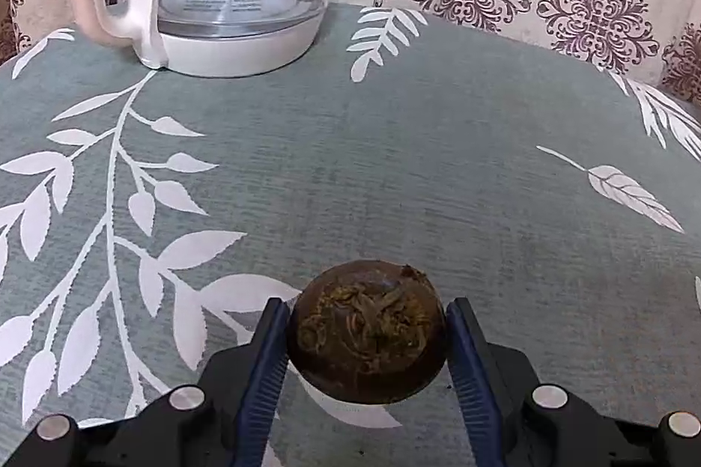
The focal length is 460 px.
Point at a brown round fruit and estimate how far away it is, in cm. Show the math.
Position in the image: (367, 325)
Edges: (287, 332), (444, 332)
Size in pixels = 444 − 287 = 157 px
Actual size ≈ 4.0 cm
Depth = focal length × actual size / size in pixels = 460 × 4.0 / 157 = 11.7 cm
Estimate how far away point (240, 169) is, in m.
0.224
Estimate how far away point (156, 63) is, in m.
0.286
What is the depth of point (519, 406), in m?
0.078
